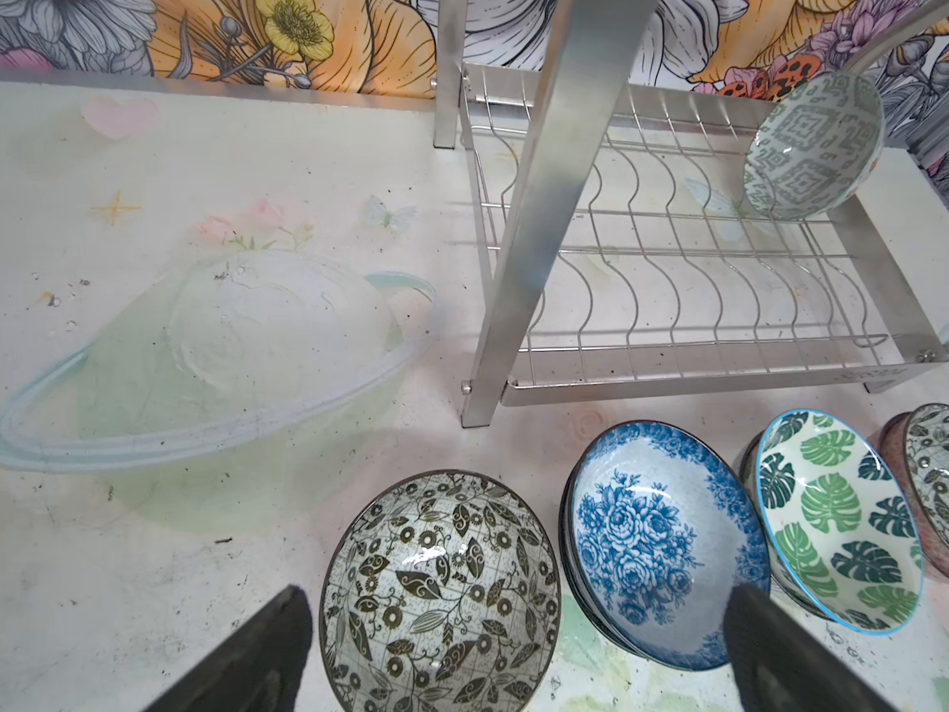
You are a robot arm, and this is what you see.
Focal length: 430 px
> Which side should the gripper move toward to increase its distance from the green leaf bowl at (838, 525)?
Left.
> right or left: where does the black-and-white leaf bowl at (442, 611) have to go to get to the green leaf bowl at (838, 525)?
Right.
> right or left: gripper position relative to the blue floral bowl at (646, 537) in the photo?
Left.
